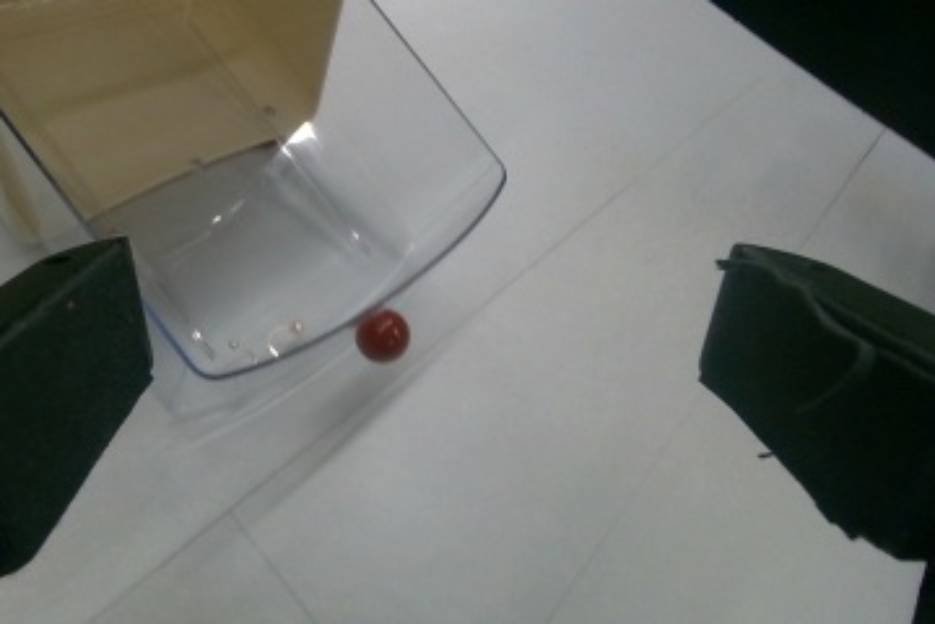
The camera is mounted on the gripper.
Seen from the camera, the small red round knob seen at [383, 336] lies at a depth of 17.2 cm.
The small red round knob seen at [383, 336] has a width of 1.6 cm.
